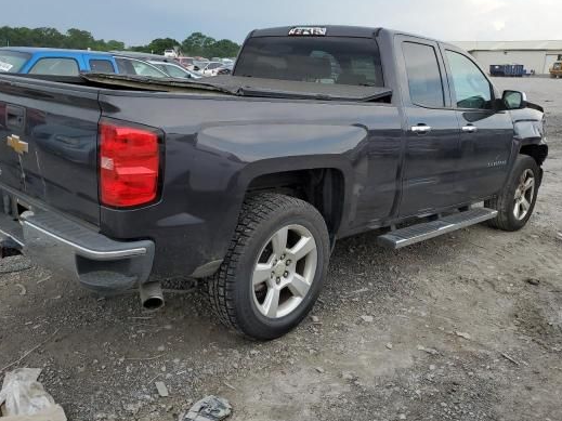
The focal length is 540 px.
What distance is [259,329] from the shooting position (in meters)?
3.12

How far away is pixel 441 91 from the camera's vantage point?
435cm

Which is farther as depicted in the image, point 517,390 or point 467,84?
point 467,84

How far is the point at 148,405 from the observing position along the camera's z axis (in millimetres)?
2685

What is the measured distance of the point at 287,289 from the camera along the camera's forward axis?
345cm

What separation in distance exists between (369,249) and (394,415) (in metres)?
2.35

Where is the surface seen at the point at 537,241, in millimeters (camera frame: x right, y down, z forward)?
(2559, 311, 5479)

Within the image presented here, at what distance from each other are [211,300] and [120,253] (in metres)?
0.75

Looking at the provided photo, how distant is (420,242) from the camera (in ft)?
17.3

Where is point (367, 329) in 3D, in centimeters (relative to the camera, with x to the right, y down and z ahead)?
(56, 76, 352)

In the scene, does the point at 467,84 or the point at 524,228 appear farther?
the point at 524,228

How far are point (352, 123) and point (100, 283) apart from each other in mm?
1799

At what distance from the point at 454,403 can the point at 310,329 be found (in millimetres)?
992

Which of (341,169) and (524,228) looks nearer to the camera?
(341,169)

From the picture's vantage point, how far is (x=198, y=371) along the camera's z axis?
297cm

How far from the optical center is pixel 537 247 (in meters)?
5.32

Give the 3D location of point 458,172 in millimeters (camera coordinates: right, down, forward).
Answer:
(1460, -313, 4490)

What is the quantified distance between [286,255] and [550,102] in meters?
23.0

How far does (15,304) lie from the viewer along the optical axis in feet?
11.7

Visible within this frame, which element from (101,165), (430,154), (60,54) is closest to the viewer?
(101,165)

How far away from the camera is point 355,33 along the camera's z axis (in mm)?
4080

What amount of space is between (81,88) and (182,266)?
979mm

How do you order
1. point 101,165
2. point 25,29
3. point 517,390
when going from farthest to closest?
point 25,29, point 517,390, point 101,165
